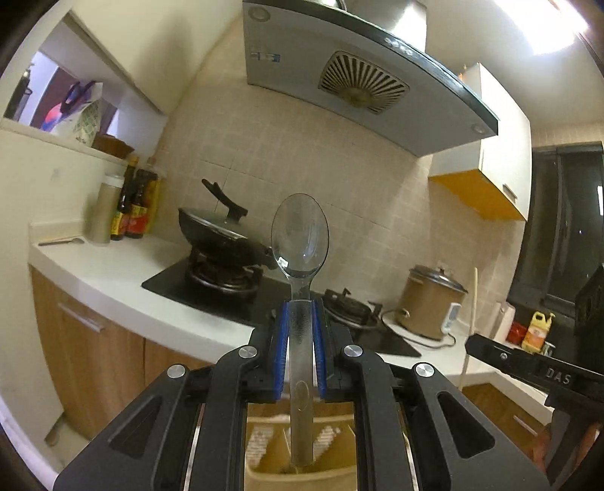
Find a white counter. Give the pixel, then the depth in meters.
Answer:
(113, 280), 0.364 meters

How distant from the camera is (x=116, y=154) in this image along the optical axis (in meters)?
0.578

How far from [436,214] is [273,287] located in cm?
91.0

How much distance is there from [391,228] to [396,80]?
65.6 cm

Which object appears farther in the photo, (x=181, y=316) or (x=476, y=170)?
(x=476, y=170)

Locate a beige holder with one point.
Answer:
(264, 450)

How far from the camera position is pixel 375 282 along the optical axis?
1.054m

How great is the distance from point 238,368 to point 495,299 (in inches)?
58.41

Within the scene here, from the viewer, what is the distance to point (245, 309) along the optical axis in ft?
1.684

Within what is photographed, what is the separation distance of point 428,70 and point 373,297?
38.28 inches

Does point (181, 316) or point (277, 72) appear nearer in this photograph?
point (181, 316)

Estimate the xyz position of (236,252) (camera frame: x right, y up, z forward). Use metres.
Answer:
(-0.155, -0.007, 0.541)

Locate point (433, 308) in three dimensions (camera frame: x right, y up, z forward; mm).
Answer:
(488, -215, 742)

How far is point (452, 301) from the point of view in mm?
718

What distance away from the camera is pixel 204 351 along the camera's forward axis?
0.351 m

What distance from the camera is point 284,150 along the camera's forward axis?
89.8 cm

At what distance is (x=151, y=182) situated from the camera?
2.316ft

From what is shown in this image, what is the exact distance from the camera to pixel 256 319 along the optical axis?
486 mm

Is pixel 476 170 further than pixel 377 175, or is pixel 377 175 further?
pixel 377 175
